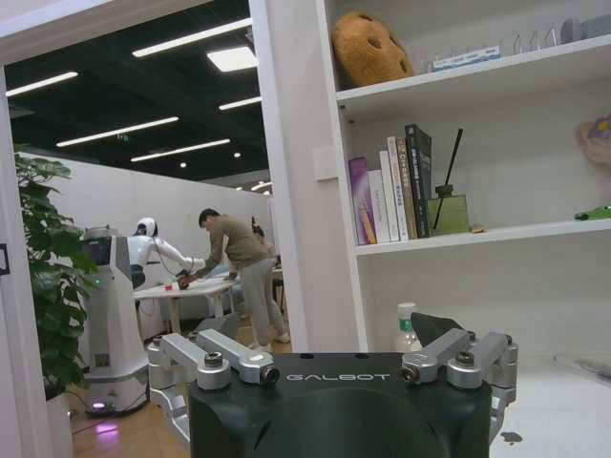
Nearer to camera: point x=151, y=163, or point x=403, y=200?
=> point x=403, y=200
What's the depth to point x=283, y=154? Give it in cm.
=> 111.7 centimeters
Report the point-to-point distance between point x=152, y=273 and point x=151, y=163. Give it in cm.
=> 339.3 centimeters
Looking at this photo, what's the depth of point x=175, y=61? Give it in cm.
=> 549.5 centimeters
Find which of point x=152, y=273 and point x=576, y=287 lies farther from the camera.
=> point x=152, y=273
What is the direct line distance between point x=175, y=61 and point x=403, y=200? Give it in cm.
=> 567.5 centimeters
depth of point x=327, y=38
Give it in cm.
=> 82.5 centimeters
